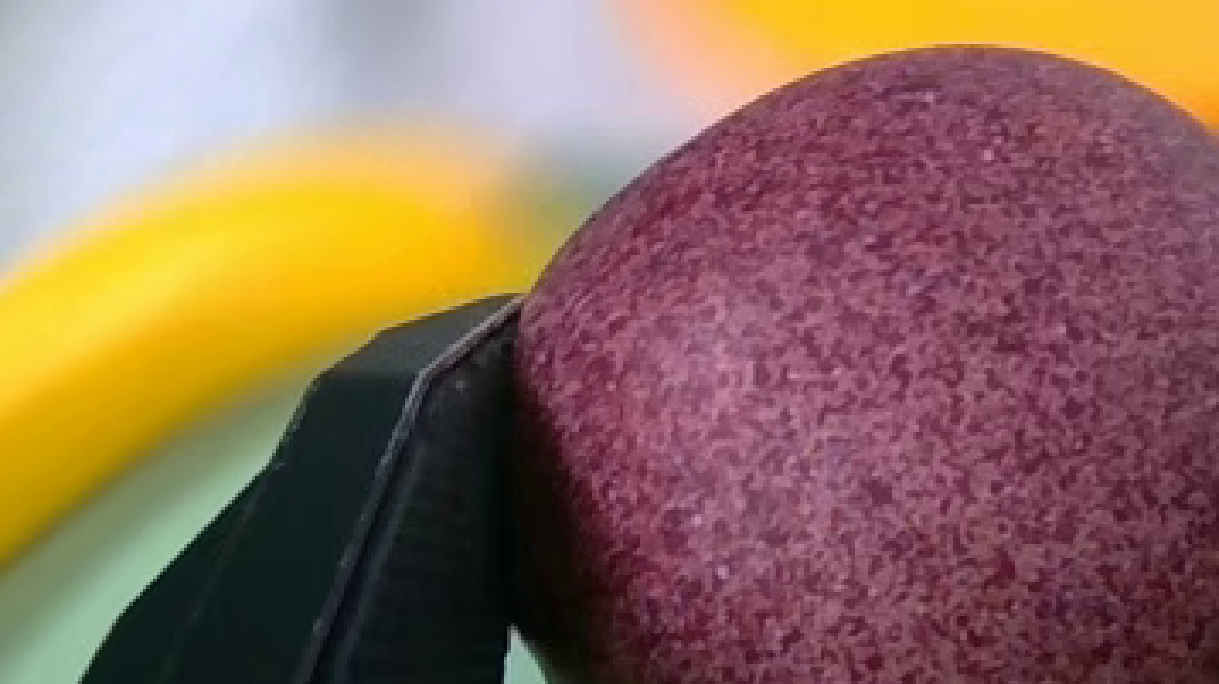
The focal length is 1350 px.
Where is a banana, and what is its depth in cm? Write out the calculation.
Position in the image: (257, 267)
Opposite edges: (4, 280), (121, 472)
Size in pixels = sqrt((121 - 4)^2 + (472 - 280)^2) = 225 px
True size: about 3.7 cm
Depth = focal length * true size / size in pixels = 1350 * 3.7 / 225 = 22.2 cm
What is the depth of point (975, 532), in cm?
7.6
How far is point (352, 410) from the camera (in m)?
0.077
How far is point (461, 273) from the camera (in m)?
0.227
